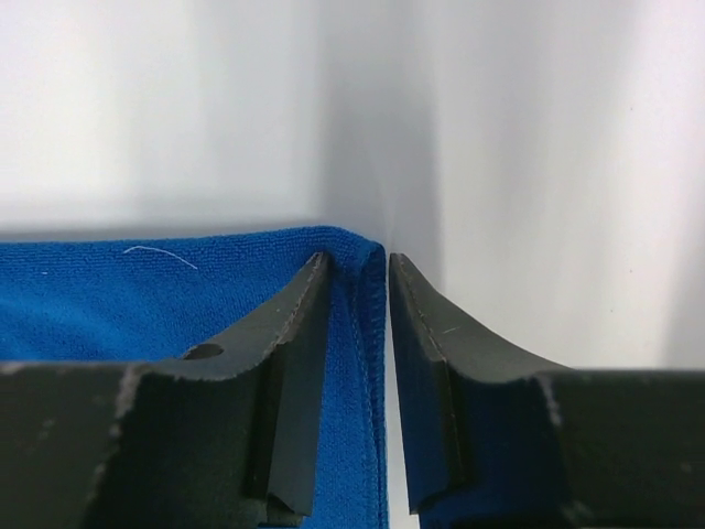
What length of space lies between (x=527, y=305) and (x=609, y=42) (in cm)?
9.7

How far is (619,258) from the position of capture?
16.0 centimetres

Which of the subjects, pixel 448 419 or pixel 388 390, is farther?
pixel 388 390

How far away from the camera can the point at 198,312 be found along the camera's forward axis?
17.8cm

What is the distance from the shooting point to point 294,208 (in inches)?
6.64

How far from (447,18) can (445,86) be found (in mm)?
22

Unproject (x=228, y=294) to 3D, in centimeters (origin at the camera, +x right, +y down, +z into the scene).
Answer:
(-4.8, 1.6, 17.4)

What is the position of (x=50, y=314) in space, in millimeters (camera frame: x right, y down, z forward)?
(-129, 26, 186)

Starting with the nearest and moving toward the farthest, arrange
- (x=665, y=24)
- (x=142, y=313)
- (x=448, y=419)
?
(x=448, y=419) → (x=665, y=24) → (x=142, y=313)

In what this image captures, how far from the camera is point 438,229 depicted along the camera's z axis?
16.6 cm

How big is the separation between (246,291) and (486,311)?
96 mm

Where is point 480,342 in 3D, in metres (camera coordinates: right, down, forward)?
(0.025, 0.016, 0.080)

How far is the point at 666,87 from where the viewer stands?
0.479ft

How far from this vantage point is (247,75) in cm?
16.3

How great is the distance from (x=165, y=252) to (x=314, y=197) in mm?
64

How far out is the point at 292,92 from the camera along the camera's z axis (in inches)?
6.36

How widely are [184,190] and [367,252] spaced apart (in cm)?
7.7

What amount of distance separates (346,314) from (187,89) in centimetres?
10.6

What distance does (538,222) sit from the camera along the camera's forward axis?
162 millimetres

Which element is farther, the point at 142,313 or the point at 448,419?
the point at 142,313

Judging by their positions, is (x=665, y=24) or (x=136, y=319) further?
(x=136, y=319)

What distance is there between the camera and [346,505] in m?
0.186

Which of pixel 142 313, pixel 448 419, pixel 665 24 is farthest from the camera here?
pixel 142 313
